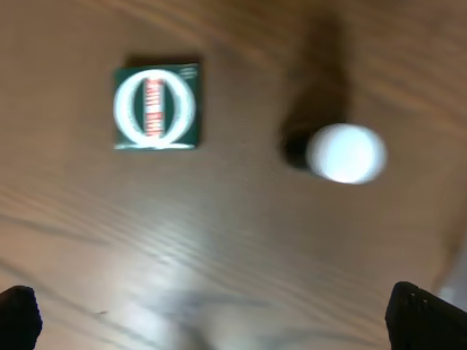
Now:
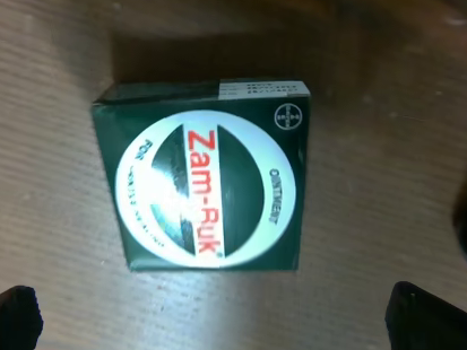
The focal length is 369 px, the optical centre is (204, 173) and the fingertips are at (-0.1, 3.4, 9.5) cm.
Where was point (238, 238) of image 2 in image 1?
[167, 128]
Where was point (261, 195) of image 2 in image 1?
[179, 107]
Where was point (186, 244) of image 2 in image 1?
[143, 131]
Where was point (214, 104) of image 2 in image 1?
[159, 67]
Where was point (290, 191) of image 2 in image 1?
[193, 105]
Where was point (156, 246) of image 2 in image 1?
[129, 132]
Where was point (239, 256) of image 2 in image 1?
[168, 138]
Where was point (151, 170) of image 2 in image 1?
[130, 94]
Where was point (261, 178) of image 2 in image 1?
[179, 99]
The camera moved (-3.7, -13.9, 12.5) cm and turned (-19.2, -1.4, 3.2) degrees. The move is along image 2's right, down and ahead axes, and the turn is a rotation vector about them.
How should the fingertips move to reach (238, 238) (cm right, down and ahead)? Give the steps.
In image 1: (167, 128)
Lens distortion: small
Without the rotation = (167, 128) rotated by (19.2, 1.4, -3.2) degrees = (166, -6)
Disparity in y = -6 − 238 = -244 px
Pixels from centre = -6 − 173 = -179 px
Depth = (focal length × move down − pixels from centre × move ahead) / disparity = (369 × (-13.9) − (-179) × 12.5) / (-244) = (-5129.1 − (-2237.5)) / (-244) = -2891.6 / (-244) = 11.9 cm
Right of the camera = (x − centre x) × depth / focal length = (238 − 204) × 11.9 / 369 = 1.1 cm
Down from the camera = (y − centre y) × depth / focal length = (238 − 173) × 11.9 / 369 = 2.1 cm
Offset = (right, down, depth) − fingertips = (1.1, 2.1, 11.9) − (-0.1, 3.4, 9.5) = (1.2, -1.3, 2.4) cm
Would closing now pinch that exact spot? no
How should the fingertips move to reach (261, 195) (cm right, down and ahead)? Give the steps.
In image 1: (179, 107)
Lens distortion: small
Without the rotation = (179, 107) rotated by (19.2, 1.4, -3.2) degrees = (178, -33)
Disparity in y = -33 − 195 = -228 px
Pixels from centre = -33 − 173 = -206 px
Depth = (focal length × move down − pixels from centre × move ahead) / disparity = (369 × (-13.9) − (-206) × 12.5) / (-228) = (-5129.1 − (-2575)) / (-228) = -2554.1 / (-228) = 11.2 cm
Right of the camera = (x − centre x) × depth / focal length = (261 − 204) × 11.2 / 369 = 1.7 cm
Down from the camera = (y − centre y) × depth / focal length = (195 − 173) × 11.2 / 369 = 0.7 cm
Offset = (right, down, depth) − fingertips = (1.7, 0.7, 11.2) − (-0.1, 3.4, 9.5) = (1.8, -2.7, 1.7) cm
Would closing now pinch that exact spot? no
